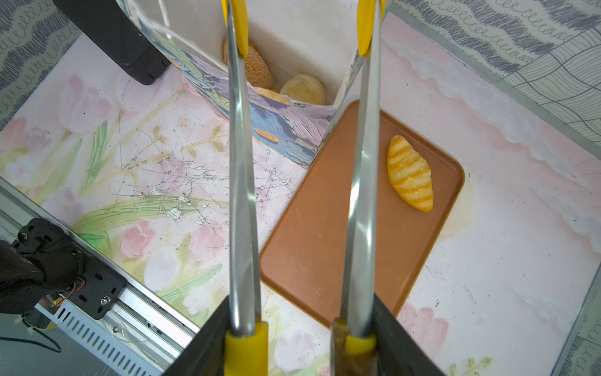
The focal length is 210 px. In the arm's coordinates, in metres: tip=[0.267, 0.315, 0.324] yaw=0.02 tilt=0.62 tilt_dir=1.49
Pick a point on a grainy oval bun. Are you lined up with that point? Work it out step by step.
Grainy oval bun: at (257, 64)
Where the gripper would land if it went straight down: (287, 239)
Offset right in the picture ≈ -0.055 m
Offset up in the picture ≈ 0.266 m
Picture right, in the arm's axes = (cos(yaw), sin(yaw)) = (cos(0.02), sin(0.02)) = (1.000, 0.020)
Picture up, in the arm's axes = (-sin(yaw), cos(yaw)) = (-0.020, 1.000)
Move = offset right × picture right + offset up × picture up = -0.055 × (1.000, 0.020) + 0.266 × (-0.020, 1.000) = (-0.060, 0.265) m
Goal = tip + move = (0.267, 0.315) + (-0.060, 0.265) = (0.207, 0.580) m
Distance to move = √((-0.060)² + 0.265²) = 0.272 m
Lined up (within 0.02 m)? 0.272 ≥ 0.02, so no
